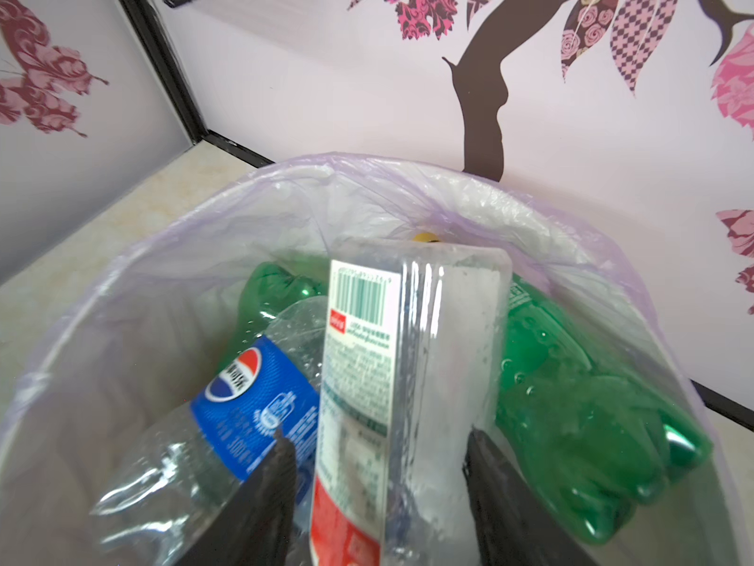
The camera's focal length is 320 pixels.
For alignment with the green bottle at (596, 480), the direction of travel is right.
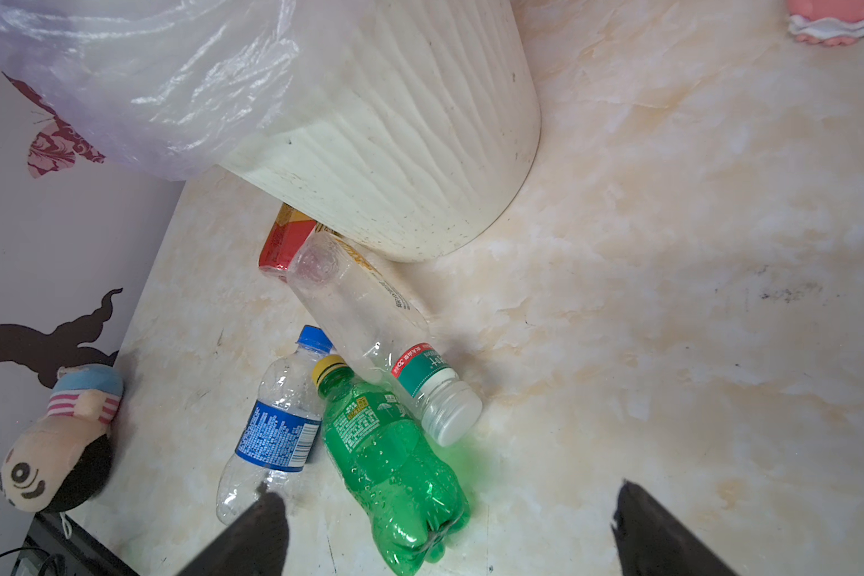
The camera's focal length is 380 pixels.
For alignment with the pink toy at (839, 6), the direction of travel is right.
